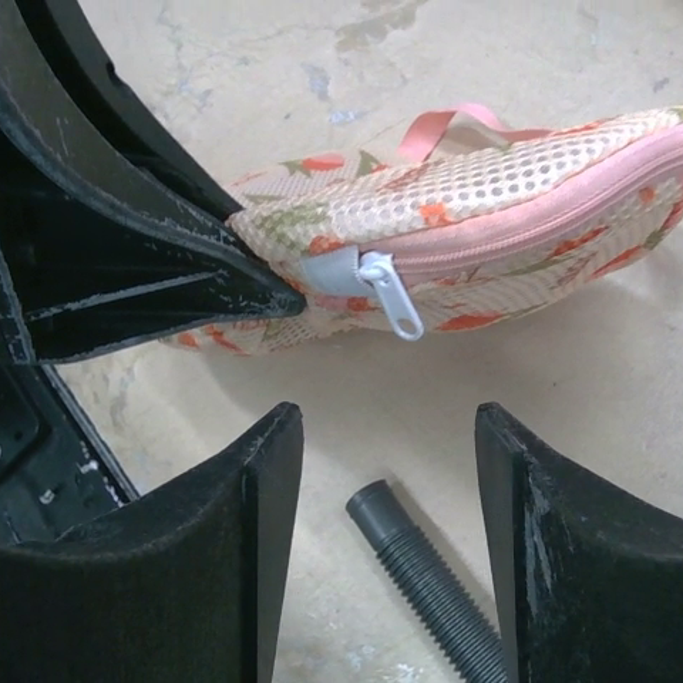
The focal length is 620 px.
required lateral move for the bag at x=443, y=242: right
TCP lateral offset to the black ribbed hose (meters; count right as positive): 0.024
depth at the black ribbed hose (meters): 0.262
